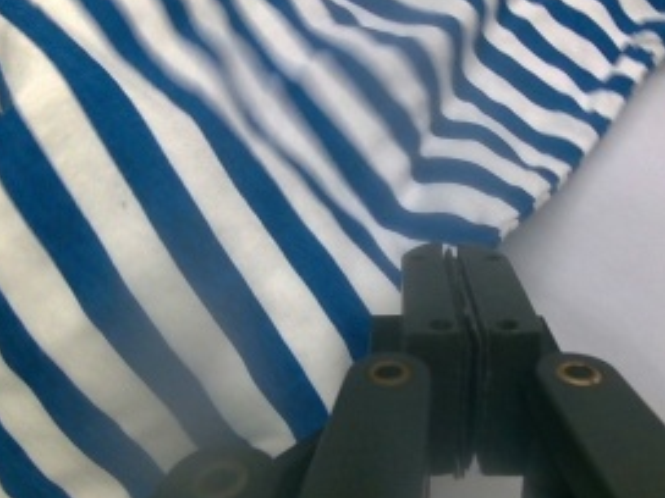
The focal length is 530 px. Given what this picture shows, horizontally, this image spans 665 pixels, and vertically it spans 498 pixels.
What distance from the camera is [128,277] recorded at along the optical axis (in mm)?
102

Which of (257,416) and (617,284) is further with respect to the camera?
(617,284)

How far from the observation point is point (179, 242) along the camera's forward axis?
10.3cm

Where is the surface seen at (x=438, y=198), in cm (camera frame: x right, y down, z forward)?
(2.7, -1.3, 13.2)

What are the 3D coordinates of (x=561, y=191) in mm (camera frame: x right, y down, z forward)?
(67, -17, 148)

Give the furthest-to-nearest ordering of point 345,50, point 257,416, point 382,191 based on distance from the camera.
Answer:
point 345,50 → point 382,191 → point 257,416

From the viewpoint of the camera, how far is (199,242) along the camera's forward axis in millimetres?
103

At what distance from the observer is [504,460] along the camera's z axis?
7.4 cm

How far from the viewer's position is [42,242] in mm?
104

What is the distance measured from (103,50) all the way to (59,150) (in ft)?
0.103

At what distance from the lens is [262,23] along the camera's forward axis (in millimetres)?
152

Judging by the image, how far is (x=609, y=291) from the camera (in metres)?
0.132

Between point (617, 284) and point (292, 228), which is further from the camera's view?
point (617, 284)

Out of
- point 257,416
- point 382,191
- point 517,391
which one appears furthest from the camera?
point 382,191

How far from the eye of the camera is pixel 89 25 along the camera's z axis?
129 mm

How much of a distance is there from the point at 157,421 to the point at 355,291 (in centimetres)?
4.2

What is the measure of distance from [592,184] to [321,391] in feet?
0.343

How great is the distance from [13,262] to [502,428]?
0.298 feet

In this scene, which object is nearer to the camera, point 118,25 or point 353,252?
point 353,252

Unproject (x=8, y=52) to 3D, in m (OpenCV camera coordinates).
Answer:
(-0.069, -0.042, 0.124)

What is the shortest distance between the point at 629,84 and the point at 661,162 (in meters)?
0.029

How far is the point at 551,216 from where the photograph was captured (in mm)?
144

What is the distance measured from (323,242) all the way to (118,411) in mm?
48
